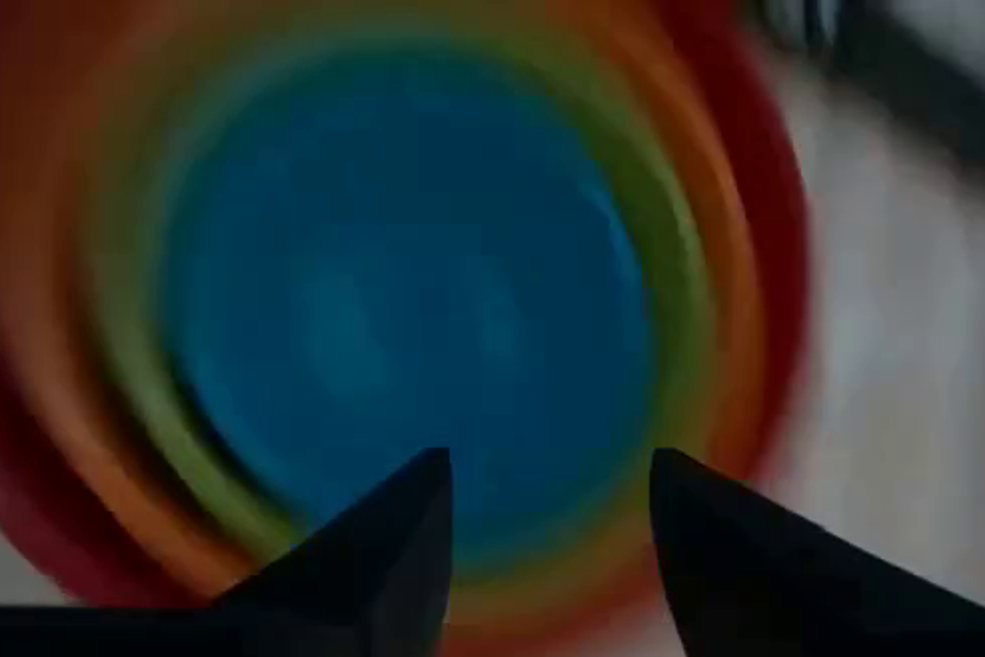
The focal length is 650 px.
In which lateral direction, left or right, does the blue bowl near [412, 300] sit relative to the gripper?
Left.
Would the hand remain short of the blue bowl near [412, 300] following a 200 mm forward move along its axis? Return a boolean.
False
